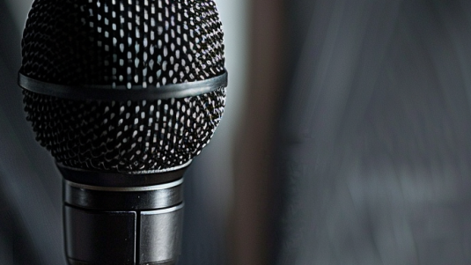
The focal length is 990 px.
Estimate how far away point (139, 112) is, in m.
0.24
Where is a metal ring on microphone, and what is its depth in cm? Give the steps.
Location: (123, 91)
Edges: (21, 87), (225, 85)
Size in pixels = sqrt((225 - 21)^2 + (87 - 85)^2) = 204 px
True size ≈ 4.9 cm
Depth = focal length * true size / size in pixels = 990 * 4.9 / 204 = 23.8 cm
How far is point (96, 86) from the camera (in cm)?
23.5
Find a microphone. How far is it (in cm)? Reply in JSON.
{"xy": [124, 131], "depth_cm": 24.1}
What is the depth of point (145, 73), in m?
0.24
